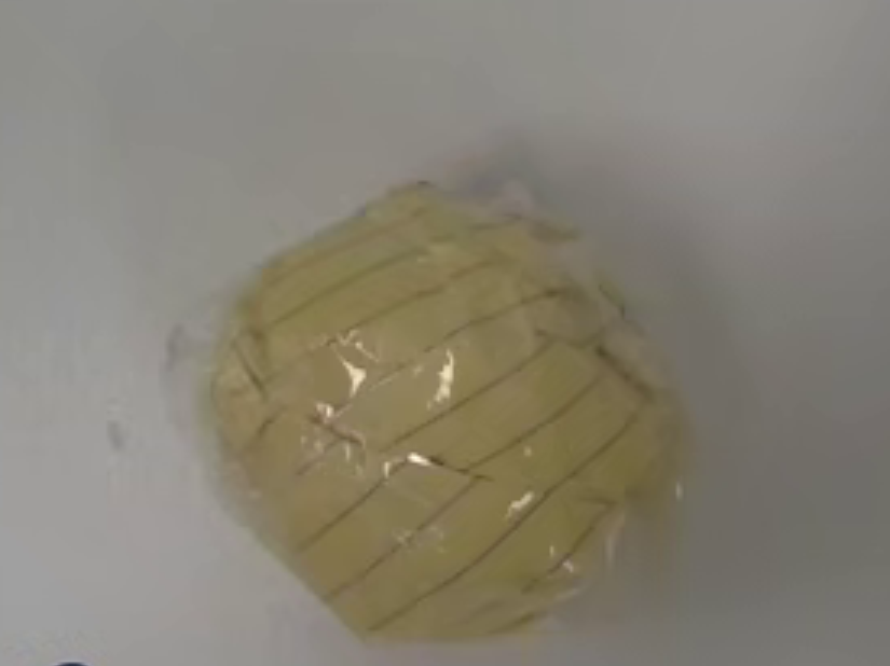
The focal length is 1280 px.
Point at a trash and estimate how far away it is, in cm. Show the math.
Pixel: (445, 412)
Edge pixels: (294, 246), (584, 577)
Span in pixels = sqrt((584 - 294)^2 + (577 - 246)^2) = 440 px
True span: about 6.1 cm
Distance = focal length * true span / span in pixels = 1280 * 6.1 / 440 = 17.7 cm
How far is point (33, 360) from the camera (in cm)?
21.8
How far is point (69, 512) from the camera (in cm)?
21.8
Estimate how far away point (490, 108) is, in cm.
22.2
